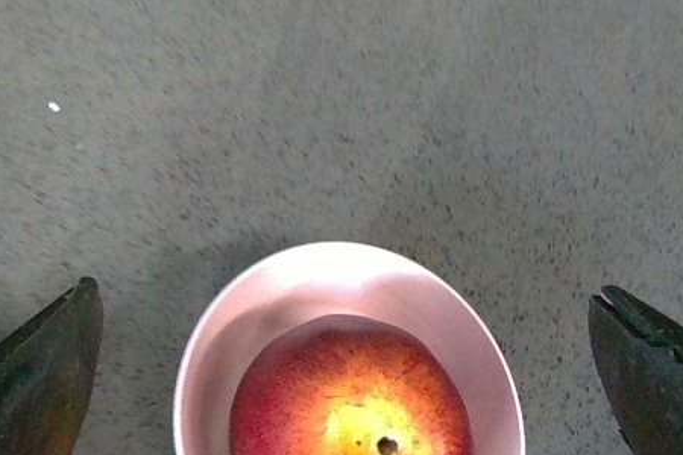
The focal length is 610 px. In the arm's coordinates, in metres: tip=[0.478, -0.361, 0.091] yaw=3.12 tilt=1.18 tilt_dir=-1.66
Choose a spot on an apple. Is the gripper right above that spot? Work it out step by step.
Apple: pixel (351, 429)
Where the gripper would land: (252, 444)
Error right in the image: about 0.026 m
Error up in the image: about 0.002 m
Image right, in the arm's axes = (cos(yaw), sin(yaw)) = (cos(3.12), sin(3.12)) = (-1.000, 0.022)
Image up, in the arm's axes = (-sin(yaw), cos(yaw)) = (-0.022, -1.000)
Move = error right * image right + error up * image up = 0.026 * (-1.000, 0.022) + 0.002 * (-0.022, -1.000) = (-0.026, -0.001) m
Target = tip + move = (0.478, -0.361) + (-0.026, -0.001) = (0.452, -0.362) m
Distance to move = sqrt((-0.026)^2 + (-0.001)^2) = 0.026 m
Lined up (within 0.02 m)? 0.026 >= 0.02, so no
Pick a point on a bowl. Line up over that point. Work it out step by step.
Bowl: pixel (304, 282)
Where the gripper would land: (252, 444)
Error right in the image: about 0.019 m
Error up in the image: about 0.061 m
Image right, in the arm's axes = (cos(yaw), sin(yaw)) = (cos(3.12), sin(3.12)) = (-1.000, 0.022)
Image up, in the arm's axes = (-sin(yaw), cos(yaw)) = (-0.022, -1.000)
Move = error right * image right + error up * image up = 0.019 * (-1.000, 0.022) + 0.061 * (-0.022, -1.000) = (-0.020, -0.061) m
Target = tip + move = (0.478, -0.361) + (-0.020, -0.061) = (0.458, -0.422) m
Distance to move = sqrt((-0.020)^2 + (-0.061)^2) = 0.064 m
Lined up before the move (within 0.02 m)? 0.064 >= 0.02, so no
